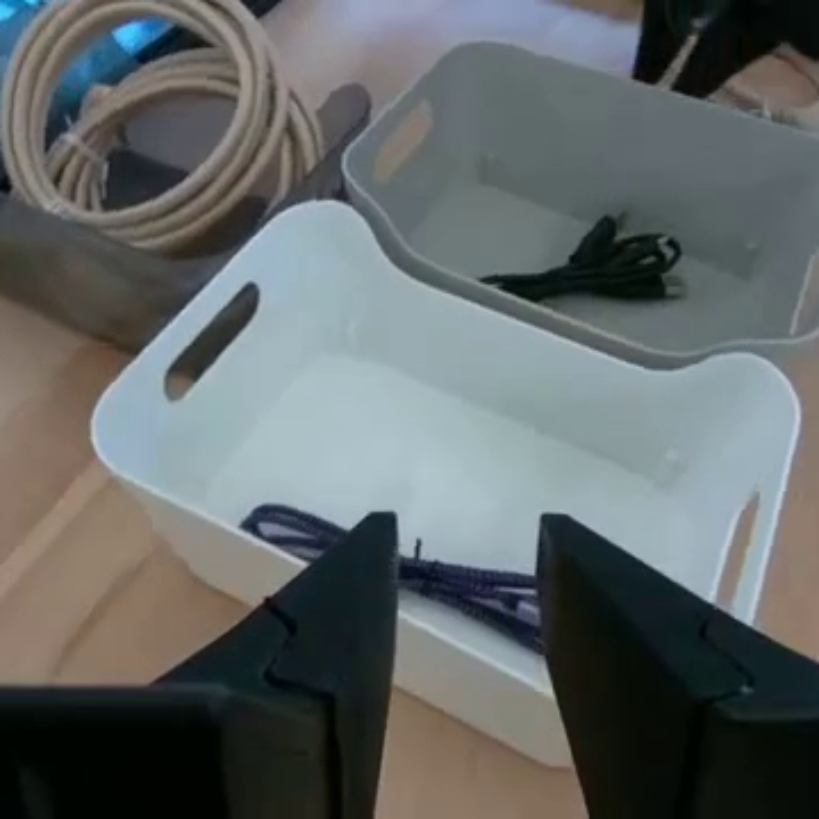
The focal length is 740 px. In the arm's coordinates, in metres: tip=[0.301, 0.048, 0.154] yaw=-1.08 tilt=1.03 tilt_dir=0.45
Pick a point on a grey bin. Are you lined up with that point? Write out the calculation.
Grey bin: at (528, 144)
Where the gripper would land if lowered straight down: (399, 795)
Error right in the picture ≈ 0.068 m
Error up in the picture ≈ 0.307 m
Picture right, in the arm's axes = (cos(yaw), sin(yaw)) = (cos(-1.08), sin(-1.08)) = (0.471, -0.882)
Picture up, in the arm's axes = (-sin(yaw), cos(yaw)) = (0.882, 0.471)
Move = error right * picture right + error up * picture up = 0.068 * (0.471, -0.882) + 0.307 * (0.882, 0.471) = (0.303, 0.085) m
Target = tip + move = (0.301, 0.048) + (0.303, 0.085) = (0.604, 0.133) m
Length of the move = sqrt(0.303^2 + 0.085^2) = 0.315 m
Lined up (within 0.02 m)? 0.315 >= 0.02, so no
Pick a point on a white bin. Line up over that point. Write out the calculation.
White bin: at (385, 399)
Where the gripper would land if lowered straight down: (399, 795)
Error right in the picture ≈ -0.006 m
Error up in the picture ≈ 0.158 m
Picture right, in the arm's axes = (cos(yaw), sin(yaw)) = (cos(-1.08), sin(-1.08)) = (0.471, -0.882)
Picture up, in the arm's axes = (-sin(yaw), cos(yaw)) = (0.882, 0.471)
Move = error right * picture right + error up * picture up = -0.006 * (0.471, -0.882) + 0.158 * (0.882, 0.471) = (0.137, 0.080) m
Target = tip + move = (0.301, 0.048) + (0.137, 0.080) = (0.438, 0.128) m
Length of the move = sqrt(0.137^2 + 0.080^2) = 0.159 m
Lined up already (within 0.02 m)? 0.159 >= 0.02, so no
